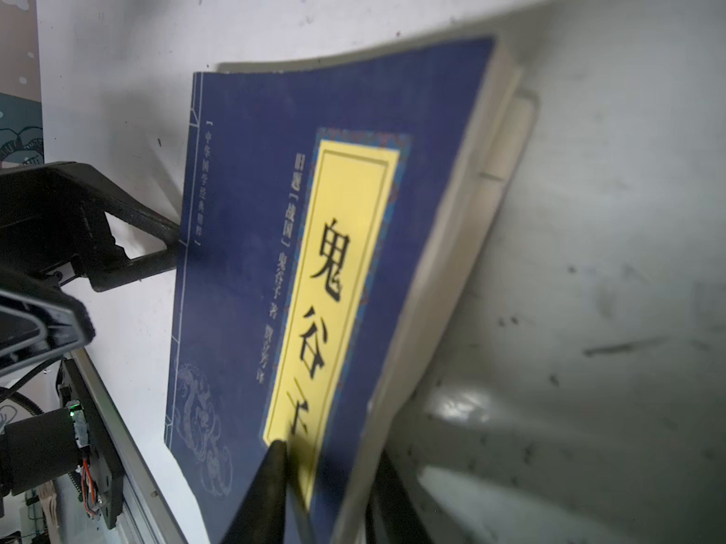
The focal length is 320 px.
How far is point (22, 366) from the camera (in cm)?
11.1
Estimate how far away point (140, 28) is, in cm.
18.1
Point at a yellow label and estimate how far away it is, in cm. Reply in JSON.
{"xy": [353, 169], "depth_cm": 7.2}
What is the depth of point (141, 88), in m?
0.187
